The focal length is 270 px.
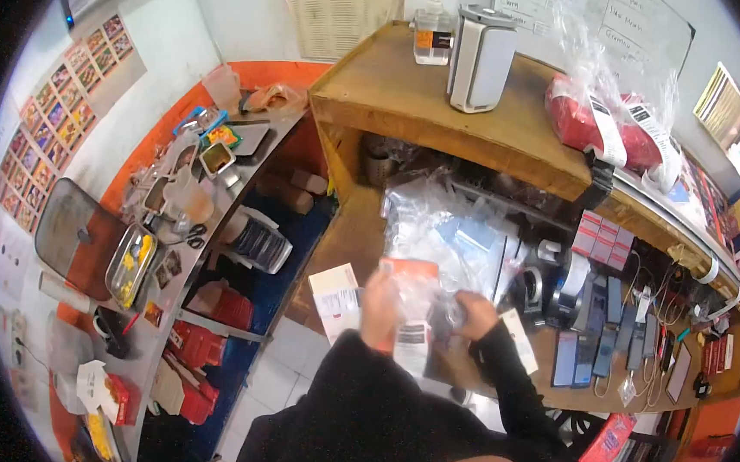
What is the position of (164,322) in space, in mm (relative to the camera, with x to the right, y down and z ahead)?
(-679, 297, 635)

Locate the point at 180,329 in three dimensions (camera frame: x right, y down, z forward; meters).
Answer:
(-1.168, 0.594, 1.227)

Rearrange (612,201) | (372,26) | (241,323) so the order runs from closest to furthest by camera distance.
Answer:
(612,201) < (372,26) < (241,323)

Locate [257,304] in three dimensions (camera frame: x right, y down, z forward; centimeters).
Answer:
(-62.5, 40.5, 132.8)

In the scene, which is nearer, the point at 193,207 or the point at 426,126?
the point at 426,126

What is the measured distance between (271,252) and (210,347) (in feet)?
2.322

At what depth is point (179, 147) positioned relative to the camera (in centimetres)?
88.1

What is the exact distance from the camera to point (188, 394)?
0.939 meters

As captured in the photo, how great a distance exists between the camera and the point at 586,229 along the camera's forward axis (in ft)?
1.938

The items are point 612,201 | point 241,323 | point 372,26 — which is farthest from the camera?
point 241,323

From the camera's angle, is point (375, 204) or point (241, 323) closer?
point (375, 204)

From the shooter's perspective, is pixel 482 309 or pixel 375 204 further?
pixel 375 204

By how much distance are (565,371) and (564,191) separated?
531 mm

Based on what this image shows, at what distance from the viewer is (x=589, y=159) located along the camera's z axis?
0.333m

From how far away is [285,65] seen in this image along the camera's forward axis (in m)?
1.240

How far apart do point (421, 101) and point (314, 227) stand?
4.200ft

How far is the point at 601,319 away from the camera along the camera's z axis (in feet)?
1.830

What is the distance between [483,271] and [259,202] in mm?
1525

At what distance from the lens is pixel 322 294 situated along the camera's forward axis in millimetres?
596

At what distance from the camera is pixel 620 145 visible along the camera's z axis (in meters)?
0.265

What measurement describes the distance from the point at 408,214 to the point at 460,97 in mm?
394

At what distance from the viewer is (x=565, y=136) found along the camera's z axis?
34.5 centimetres

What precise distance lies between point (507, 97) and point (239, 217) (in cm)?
141.3
